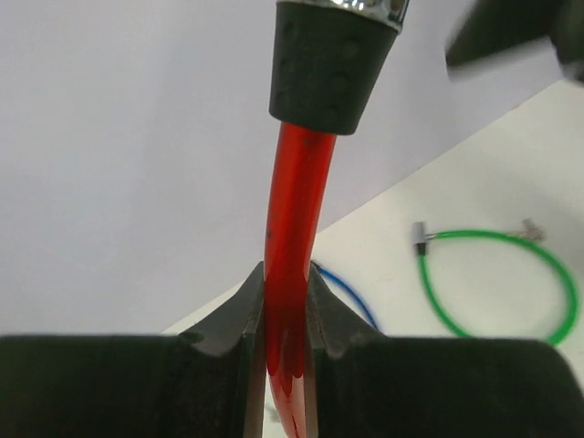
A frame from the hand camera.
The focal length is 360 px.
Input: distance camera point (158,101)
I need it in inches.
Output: 18.0
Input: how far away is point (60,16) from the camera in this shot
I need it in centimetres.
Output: 37.0
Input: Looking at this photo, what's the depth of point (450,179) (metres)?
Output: 0.671
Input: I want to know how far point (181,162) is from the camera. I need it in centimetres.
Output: 52.5
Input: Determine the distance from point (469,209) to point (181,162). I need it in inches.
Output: 19.2
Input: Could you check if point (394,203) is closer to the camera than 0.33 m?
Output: No.
